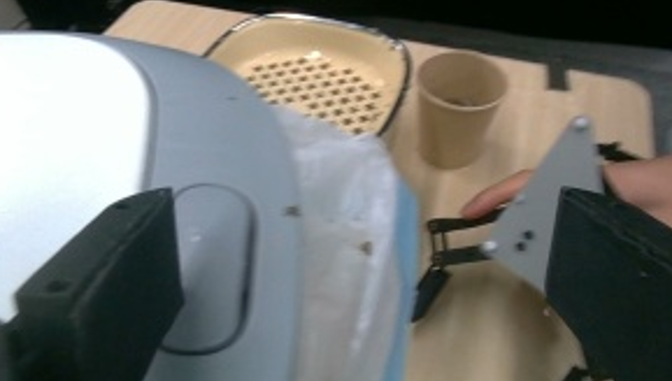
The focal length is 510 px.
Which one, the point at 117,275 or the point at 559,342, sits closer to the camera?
the point at 117,275

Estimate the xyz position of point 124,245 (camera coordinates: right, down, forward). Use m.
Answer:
(-0.030, 0.008, 0.071)

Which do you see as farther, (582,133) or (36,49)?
(582,133)

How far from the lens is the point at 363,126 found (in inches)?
13.63

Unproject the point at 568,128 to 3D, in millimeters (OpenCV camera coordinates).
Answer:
(116, -31, 257)

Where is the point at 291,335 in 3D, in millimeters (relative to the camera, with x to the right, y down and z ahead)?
(-10, 31, 107)

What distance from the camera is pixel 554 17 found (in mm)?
1495

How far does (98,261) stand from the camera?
0.066m

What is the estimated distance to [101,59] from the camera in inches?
6.06

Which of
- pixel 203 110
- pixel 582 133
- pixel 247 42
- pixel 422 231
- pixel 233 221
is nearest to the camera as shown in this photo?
pixel 233 221

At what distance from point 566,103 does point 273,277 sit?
48.6 cm

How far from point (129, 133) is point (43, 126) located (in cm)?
2.8

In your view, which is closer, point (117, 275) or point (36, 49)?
point (117, 275)

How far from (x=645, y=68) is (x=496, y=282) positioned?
4.977 feet

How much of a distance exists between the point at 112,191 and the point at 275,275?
48mm

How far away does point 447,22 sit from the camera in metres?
1.573

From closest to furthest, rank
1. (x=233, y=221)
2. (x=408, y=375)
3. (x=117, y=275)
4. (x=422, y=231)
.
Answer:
1. (x=117, y=275)
2. (x=233, y=221)
3. (x=408, y=375)
4. (x=422, y=231)

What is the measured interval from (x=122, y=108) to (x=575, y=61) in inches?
68.11

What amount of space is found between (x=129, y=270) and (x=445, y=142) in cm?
38.0

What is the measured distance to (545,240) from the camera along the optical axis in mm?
265

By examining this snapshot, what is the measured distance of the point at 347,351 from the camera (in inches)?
5.69

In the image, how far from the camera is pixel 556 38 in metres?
1.548

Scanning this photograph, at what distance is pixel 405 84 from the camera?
334 millimetres
